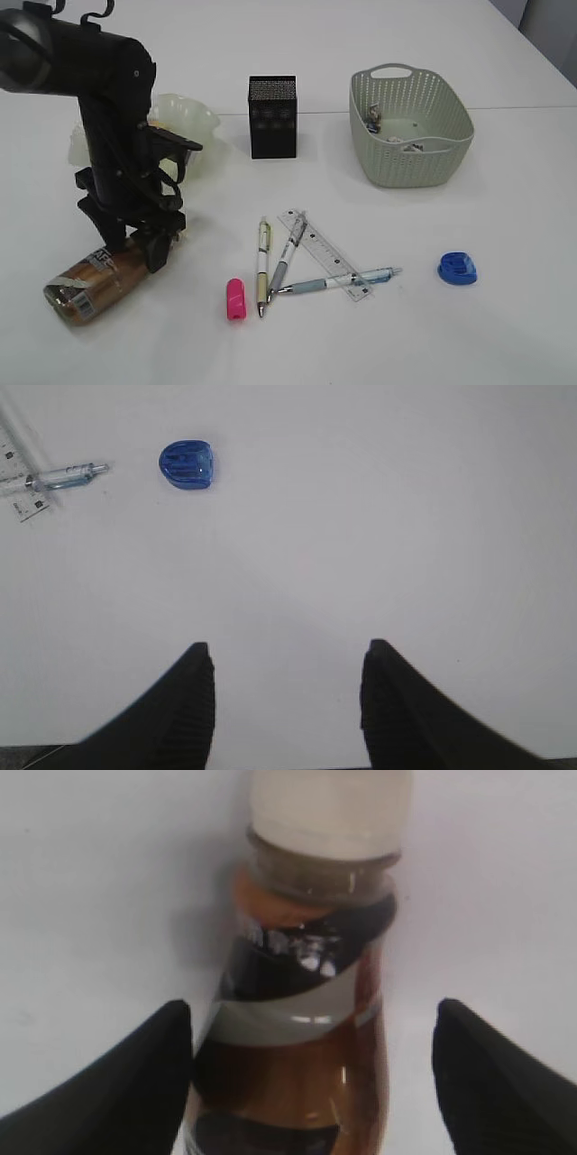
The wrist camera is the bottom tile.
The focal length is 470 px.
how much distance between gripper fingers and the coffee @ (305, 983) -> 1.1 inches.
